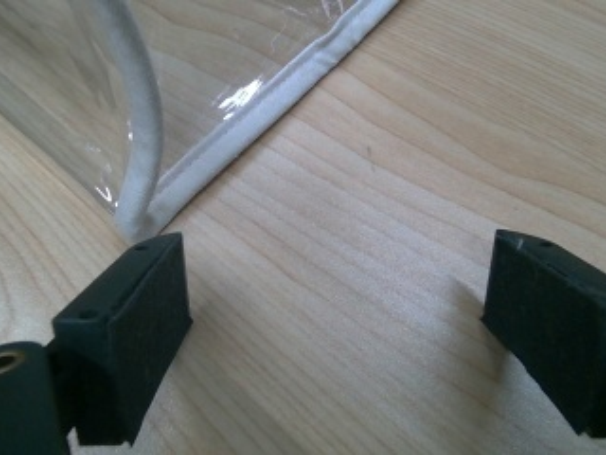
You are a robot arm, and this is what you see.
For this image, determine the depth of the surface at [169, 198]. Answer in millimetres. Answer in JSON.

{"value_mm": 132}

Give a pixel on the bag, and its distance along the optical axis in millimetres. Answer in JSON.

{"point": [190, 143], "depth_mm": 142}

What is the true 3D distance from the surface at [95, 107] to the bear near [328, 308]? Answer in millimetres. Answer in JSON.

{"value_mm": null}

